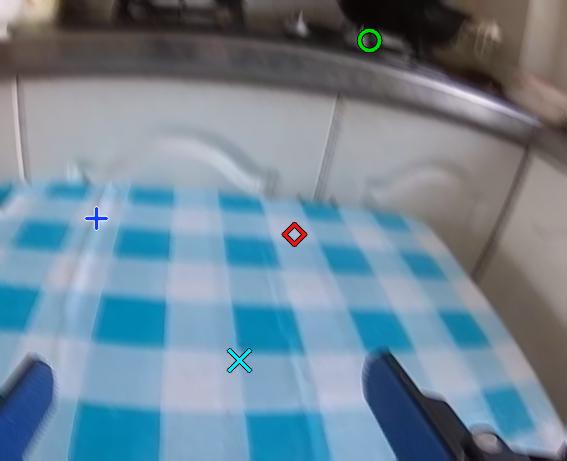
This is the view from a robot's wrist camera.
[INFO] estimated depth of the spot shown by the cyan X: 29 cm
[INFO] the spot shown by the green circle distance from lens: 70 cm
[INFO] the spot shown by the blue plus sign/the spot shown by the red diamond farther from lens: the spot shown by the red diamond
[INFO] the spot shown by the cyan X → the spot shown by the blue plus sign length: 24 cm
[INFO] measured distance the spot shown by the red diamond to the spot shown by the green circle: 48 cm
